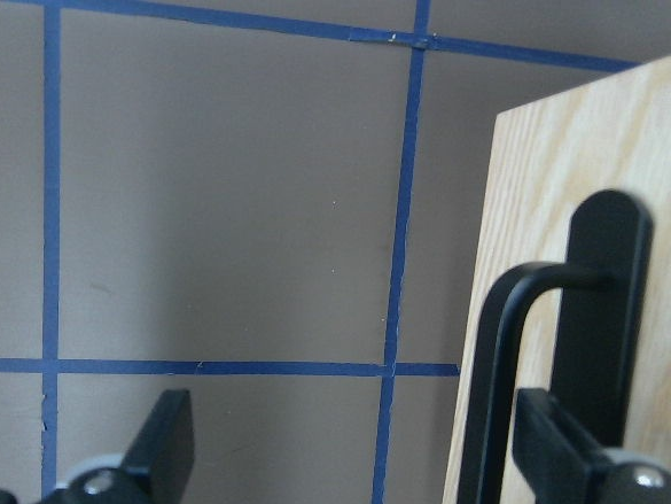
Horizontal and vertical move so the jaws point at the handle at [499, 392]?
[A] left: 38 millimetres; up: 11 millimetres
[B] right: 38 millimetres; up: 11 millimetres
B

